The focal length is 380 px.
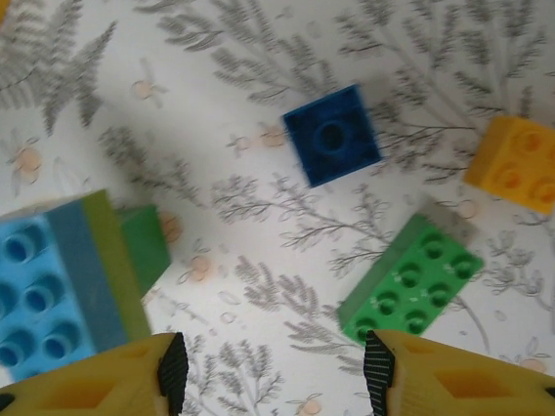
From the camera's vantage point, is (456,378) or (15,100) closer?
(456,378)

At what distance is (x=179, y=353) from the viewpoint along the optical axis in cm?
8.8

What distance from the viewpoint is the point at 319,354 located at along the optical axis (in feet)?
0.660

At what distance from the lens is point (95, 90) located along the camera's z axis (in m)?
0.173

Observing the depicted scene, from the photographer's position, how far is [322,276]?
7.49 inches

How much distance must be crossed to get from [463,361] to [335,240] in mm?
113

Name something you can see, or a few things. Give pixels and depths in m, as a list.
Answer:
- dark green brick (410,281): 0.166 m
- build (49,282): 0.111 m

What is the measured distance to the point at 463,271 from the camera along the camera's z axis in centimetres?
16.5

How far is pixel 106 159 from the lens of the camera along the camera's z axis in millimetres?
181

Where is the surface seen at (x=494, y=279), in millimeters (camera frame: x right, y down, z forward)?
(106, 35, 186)

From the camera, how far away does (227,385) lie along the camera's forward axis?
0.209 meters

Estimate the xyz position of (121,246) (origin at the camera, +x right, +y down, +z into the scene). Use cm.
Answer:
(-5.9, 1.5, 14.3)

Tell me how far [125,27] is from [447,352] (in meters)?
0.173

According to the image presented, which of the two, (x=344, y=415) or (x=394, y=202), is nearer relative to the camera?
(x=394, y=202)

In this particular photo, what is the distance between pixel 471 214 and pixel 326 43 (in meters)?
0.103

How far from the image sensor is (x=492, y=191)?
157 millimetres

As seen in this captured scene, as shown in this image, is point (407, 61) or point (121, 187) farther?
point (121, 187)
